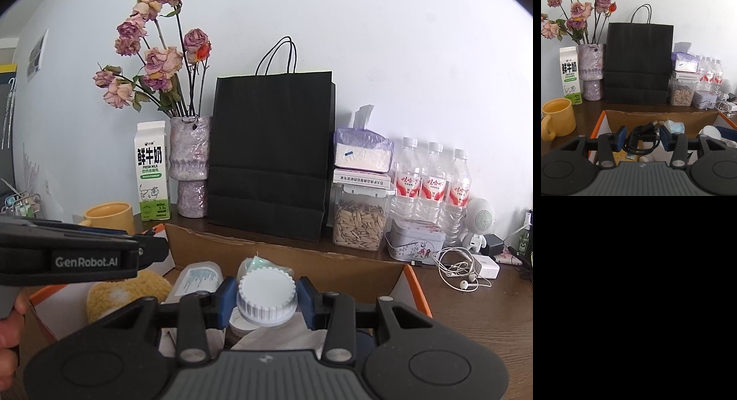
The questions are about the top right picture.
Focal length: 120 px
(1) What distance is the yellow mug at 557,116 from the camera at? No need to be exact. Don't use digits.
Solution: two hundred fifty millimetres
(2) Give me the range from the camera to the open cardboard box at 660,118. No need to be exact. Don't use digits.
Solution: two hundred ninety-seven millimetres
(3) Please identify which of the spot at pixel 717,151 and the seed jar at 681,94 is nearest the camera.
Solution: the spot at pixel 717,151
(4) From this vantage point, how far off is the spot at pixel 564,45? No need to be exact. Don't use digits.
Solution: five hundred seven millimetres
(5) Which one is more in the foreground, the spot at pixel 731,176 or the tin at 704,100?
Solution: the spot at pixel 731,176
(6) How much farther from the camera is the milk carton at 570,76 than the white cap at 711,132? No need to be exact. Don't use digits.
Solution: two hundred forty-two millimetres
